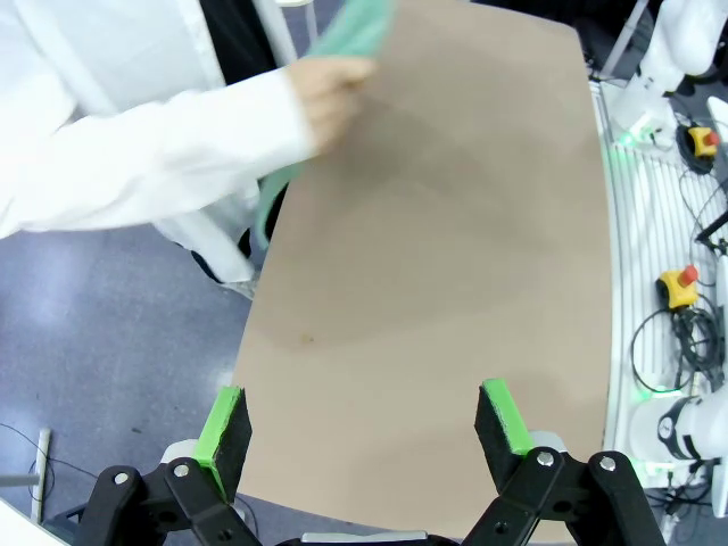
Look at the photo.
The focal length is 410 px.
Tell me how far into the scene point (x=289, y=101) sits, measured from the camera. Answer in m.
Estimated at 0.353 m.
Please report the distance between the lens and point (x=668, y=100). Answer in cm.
Estimated at 82.7 cm.
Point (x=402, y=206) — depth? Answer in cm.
Its depth is about 70.0 cm.
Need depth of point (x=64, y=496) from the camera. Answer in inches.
Estimated at 51.9 in.
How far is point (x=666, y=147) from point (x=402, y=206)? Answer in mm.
About 807 mm apart.
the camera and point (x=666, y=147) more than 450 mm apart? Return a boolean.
true
